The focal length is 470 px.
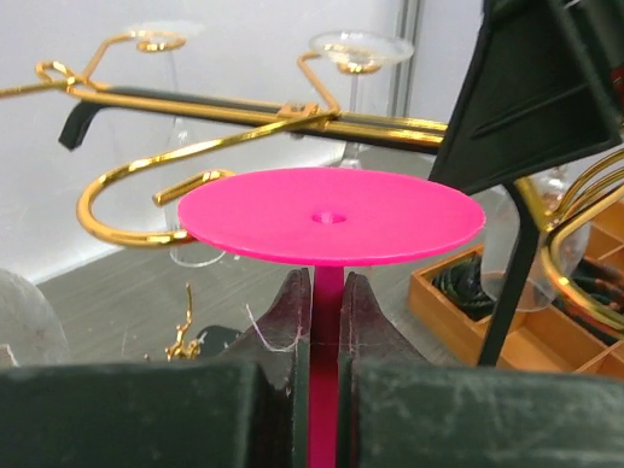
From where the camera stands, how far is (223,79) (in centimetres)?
61.8

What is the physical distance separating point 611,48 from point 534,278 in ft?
0.746

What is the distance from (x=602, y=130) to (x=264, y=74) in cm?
55.2

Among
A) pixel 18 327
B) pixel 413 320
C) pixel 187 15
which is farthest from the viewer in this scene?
pixel 187 15

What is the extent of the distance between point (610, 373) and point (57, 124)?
0.597 m

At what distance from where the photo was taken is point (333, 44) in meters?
0.324

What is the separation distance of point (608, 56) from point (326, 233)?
0.122 metres

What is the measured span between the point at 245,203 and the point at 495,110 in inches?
4.52

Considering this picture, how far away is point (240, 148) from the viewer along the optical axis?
0.686 meters

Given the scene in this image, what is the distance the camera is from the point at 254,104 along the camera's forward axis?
0.242 m

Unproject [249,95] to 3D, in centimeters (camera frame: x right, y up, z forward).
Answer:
(-8.6, 19.1, 65.5)

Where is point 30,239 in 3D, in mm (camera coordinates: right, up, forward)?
(-318, -6, 545)

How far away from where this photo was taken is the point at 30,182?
1.705 feet

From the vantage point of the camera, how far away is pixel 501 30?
17.0 cm

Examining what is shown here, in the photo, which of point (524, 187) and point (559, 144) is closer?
point (559, 144)

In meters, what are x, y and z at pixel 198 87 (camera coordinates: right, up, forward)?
(-0.143, 0.185, 0.600)

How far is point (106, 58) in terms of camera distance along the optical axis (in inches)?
20.17

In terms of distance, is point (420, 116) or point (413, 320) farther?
point (420, 116)

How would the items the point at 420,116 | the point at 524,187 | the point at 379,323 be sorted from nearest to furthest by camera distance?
the point at 379,323 → the point at 524,187 → the point at 420,116

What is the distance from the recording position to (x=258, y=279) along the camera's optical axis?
21.91 inches

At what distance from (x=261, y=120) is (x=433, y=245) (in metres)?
0.155

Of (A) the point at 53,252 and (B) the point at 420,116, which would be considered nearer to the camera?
(A) the point at 53,252

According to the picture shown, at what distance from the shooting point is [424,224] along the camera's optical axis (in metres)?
0.111
